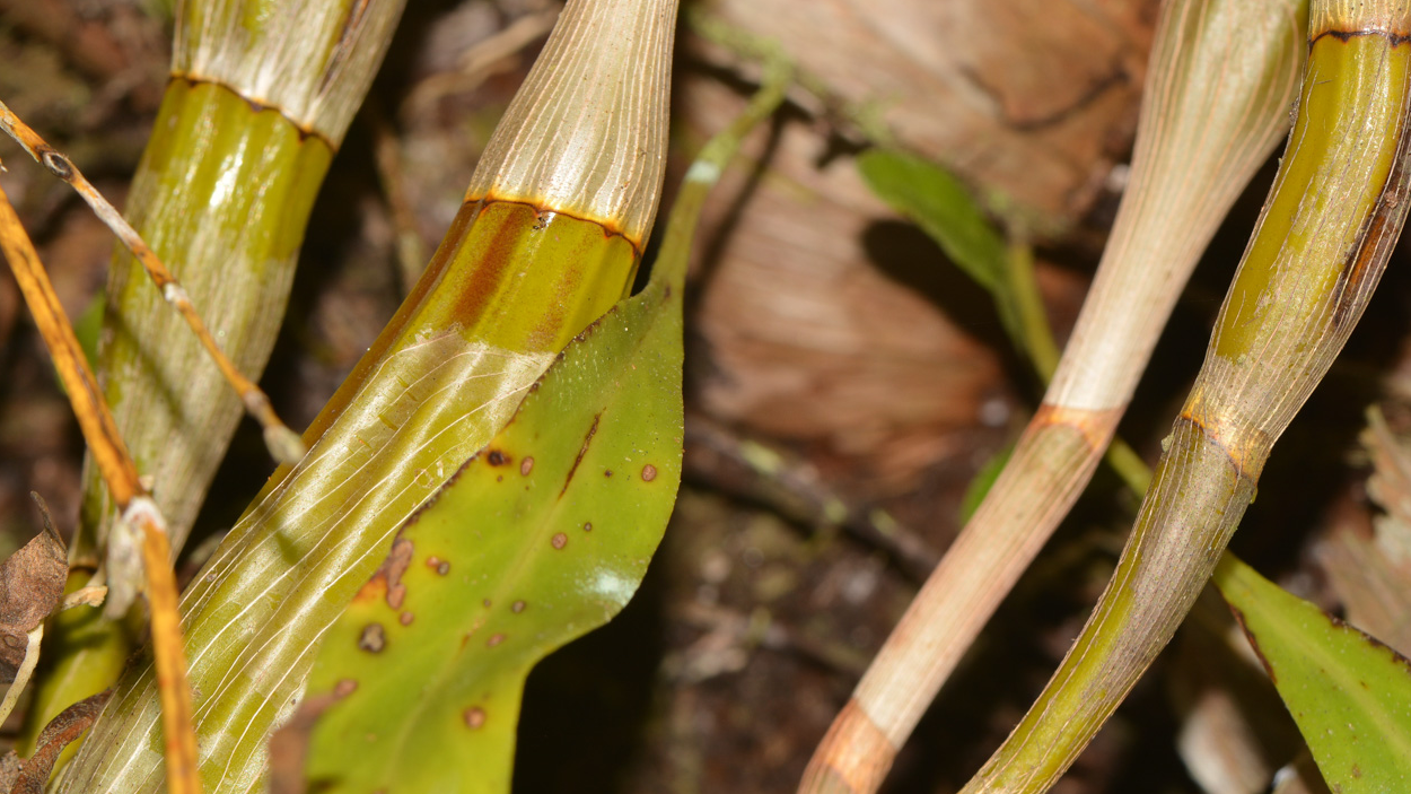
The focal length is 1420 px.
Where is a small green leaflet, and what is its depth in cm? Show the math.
Pixel: (965, 243)
Opposite edges: (883, 149), (1058, 358)
Apparent size = √((1058 − 883)² + (358 − 149)²) = 273 px
True size ≈ 2.6 cm
Distance from the camera = focal length × true size / apparent size = 1420 × 2.6 / 273 = 13.5 cm
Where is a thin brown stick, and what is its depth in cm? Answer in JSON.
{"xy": [140, 251], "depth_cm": 9.1}
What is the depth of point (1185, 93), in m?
0.103
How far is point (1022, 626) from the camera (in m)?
0.155
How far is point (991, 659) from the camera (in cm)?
15.5
